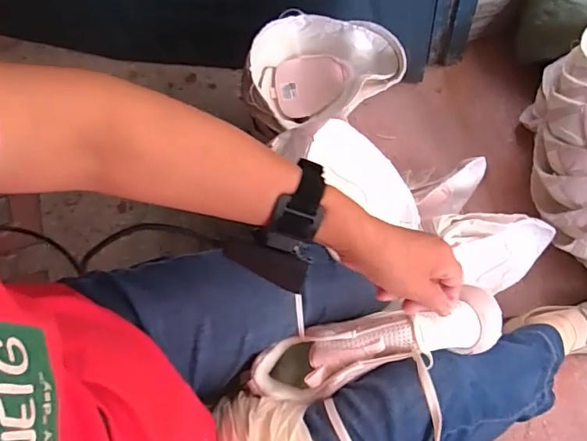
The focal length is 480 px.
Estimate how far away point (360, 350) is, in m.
0.447
